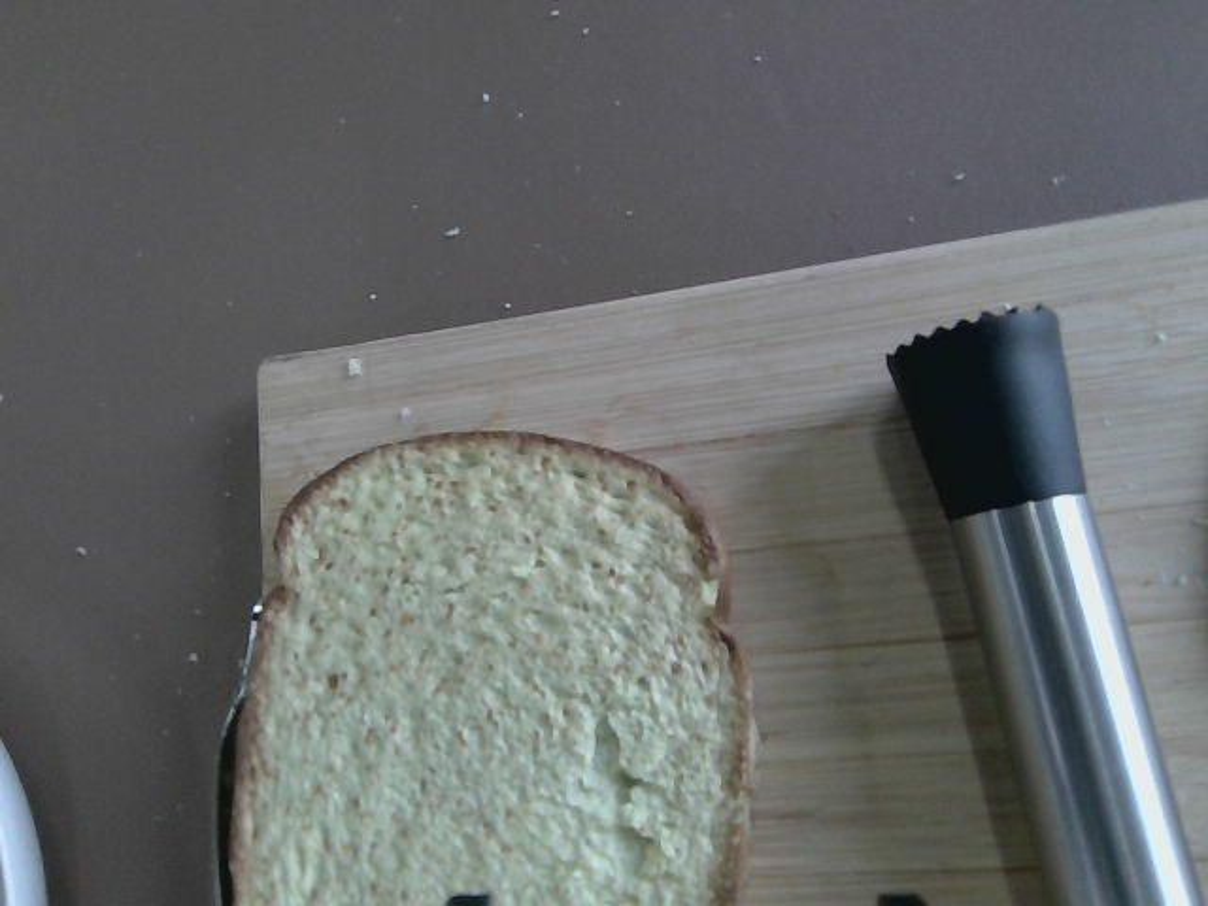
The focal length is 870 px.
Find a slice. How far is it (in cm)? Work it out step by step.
Pixel: (501, 697)
Endpoints: (253, 670), (744, 670)
Apparent span = 744 - 253 = 491 px
True span ≈ 10.7 cm
Depth = focal length · true span / apparent span = 870 · 10.7 / 491 = 19.0 cm
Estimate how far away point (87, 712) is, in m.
0.241
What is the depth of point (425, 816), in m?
0.181
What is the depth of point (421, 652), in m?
0.186
